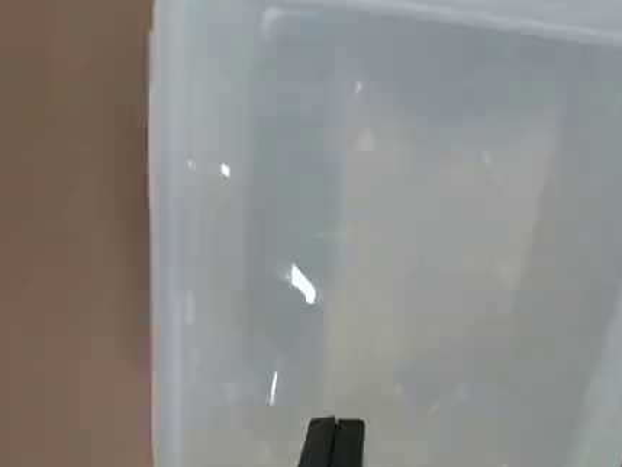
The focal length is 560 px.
- Tell me the end-effector-frame translation to the lid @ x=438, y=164.
- 3.8 cm right; 7.9 cm up; 10.8 cm forward
